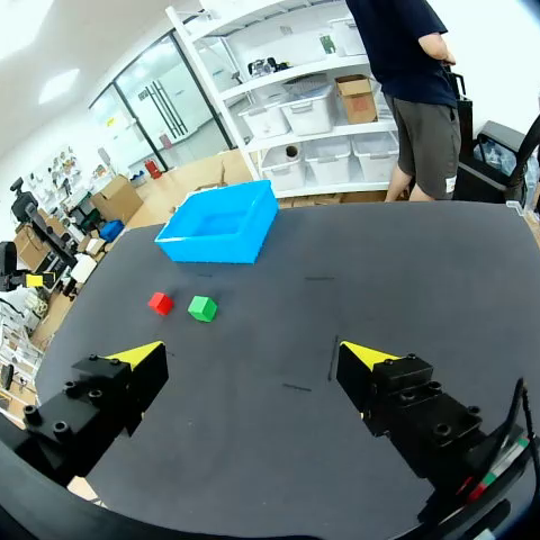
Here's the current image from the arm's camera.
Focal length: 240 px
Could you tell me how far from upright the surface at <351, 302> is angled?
90°

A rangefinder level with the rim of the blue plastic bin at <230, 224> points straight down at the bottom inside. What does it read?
68 mm

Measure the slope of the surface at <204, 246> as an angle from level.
86°

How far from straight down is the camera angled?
45°

